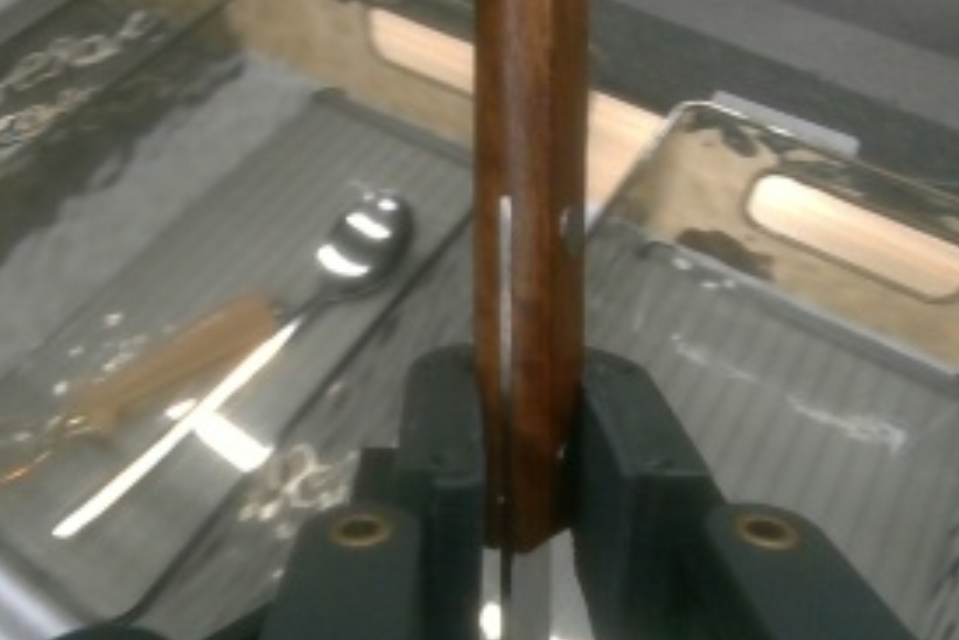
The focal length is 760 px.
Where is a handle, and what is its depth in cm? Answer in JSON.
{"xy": [201, 351], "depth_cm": 29.7}
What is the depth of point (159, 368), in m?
0.293
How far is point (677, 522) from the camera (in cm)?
7.4
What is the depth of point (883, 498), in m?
0.276
